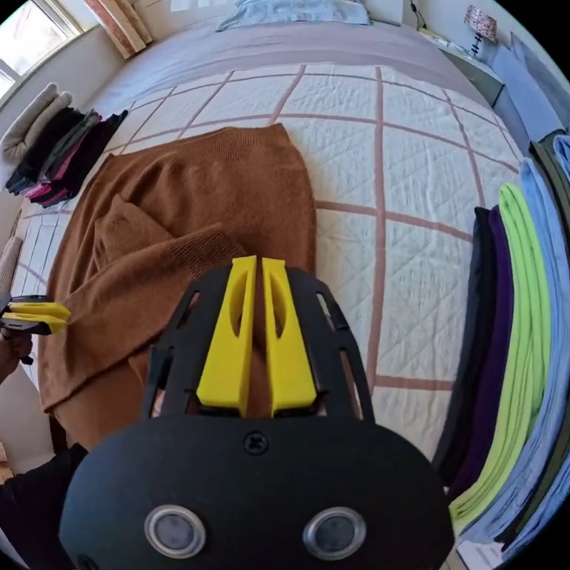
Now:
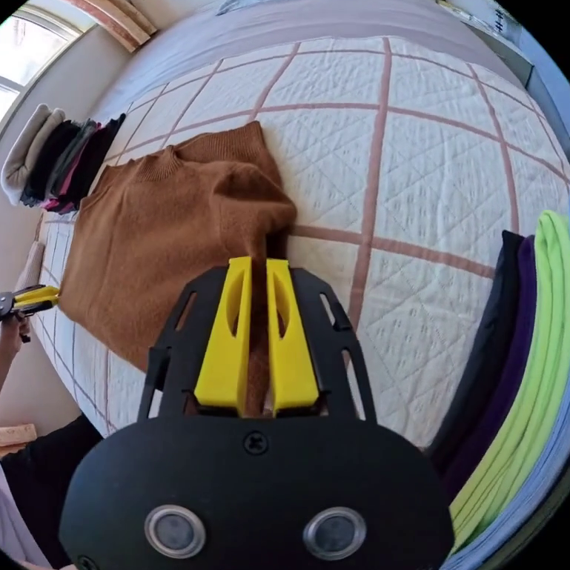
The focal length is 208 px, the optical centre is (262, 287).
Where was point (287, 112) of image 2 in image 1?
[304, 119]
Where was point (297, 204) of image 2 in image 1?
[323, 187]
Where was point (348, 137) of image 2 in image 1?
[356, 142]
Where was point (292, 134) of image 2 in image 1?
[310, 136]
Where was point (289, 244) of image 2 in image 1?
[320, 215]
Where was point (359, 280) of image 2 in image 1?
[380, 242]
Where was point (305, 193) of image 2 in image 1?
[328, 179]
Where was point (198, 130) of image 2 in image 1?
[219, 126]
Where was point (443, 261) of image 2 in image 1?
[436, 228]
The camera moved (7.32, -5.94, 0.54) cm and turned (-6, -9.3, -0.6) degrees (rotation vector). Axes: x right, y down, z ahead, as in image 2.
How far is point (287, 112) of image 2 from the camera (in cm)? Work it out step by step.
In image 1: (304, 119)
Lens distortion: too large to triangulate
Depth by eye ≈ 20.5 cm
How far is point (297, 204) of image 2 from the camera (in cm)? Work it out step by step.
In image 1: (323, 187)
Lens distortion: too large to triangulate
Depth by eye ≈ 18.9 cm
